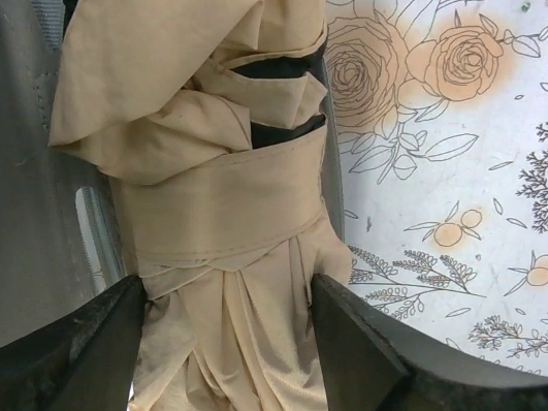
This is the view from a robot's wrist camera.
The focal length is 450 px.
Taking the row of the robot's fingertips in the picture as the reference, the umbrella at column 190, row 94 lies above it.
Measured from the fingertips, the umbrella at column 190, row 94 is 2.6 inches away.
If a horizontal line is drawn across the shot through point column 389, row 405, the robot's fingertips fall above it.
